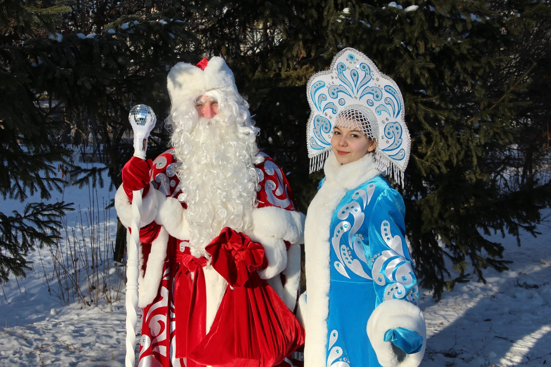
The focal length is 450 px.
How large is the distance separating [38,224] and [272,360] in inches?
98.4

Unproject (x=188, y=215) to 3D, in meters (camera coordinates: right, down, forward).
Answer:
(-0.54, 0.20, 2.76)

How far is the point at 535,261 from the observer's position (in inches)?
292

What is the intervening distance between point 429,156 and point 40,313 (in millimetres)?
4596

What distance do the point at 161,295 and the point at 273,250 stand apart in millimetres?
805

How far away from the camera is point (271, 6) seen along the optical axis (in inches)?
171

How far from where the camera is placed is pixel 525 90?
151 inches

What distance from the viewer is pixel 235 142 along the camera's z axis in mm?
2879

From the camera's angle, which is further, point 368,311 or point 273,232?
point 273,232

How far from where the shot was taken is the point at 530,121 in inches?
308

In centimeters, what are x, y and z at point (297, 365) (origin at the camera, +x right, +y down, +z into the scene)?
(14, 117, 287)

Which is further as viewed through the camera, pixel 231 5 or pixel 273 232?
pixel 231 5

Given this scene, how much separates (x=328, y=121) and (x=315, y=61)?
1961 millimetres

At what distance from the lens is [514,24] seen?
13.5 feet

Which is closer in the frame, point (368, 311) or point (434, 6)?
point (368, 311)

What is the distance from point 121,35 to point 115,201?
1522 millimetres

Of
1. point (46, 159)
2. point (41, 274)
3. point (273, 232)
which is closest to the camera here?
point (273, 232)

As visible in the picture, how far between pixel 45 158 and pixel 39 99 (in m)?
1.07

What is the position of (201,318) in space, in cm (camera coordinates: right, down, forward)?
(-44, 81, 267)

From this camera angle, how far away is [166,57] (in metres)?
3.64

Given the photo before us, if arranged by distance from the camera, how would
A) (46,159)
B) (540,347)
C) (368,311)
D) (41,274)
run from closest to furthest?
(368,311), (46,159), (540,347), (41,274)

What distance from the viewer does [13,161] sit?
339cm

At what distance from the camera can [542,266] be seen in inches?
284
